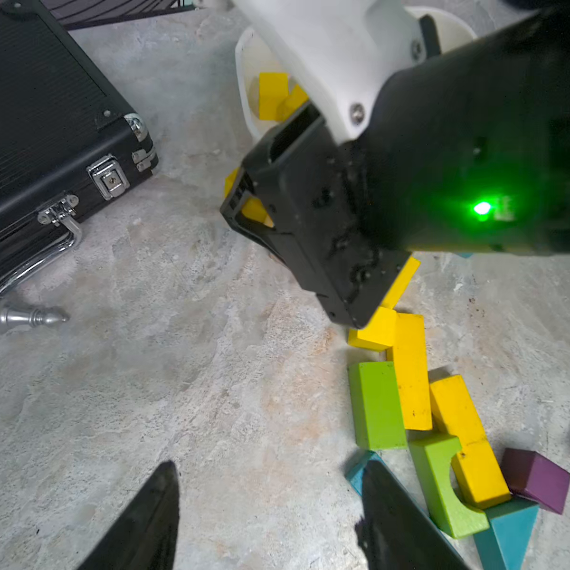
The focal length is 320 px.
Q1. The yellow cube at x=406, y=353: how far in front of the fingers, along the direction the hand points?
A1. 159 mm.

Q2. how far left-right is the yellow cube at x=406, y=353 relative to the hand
A2. 117 mm right.

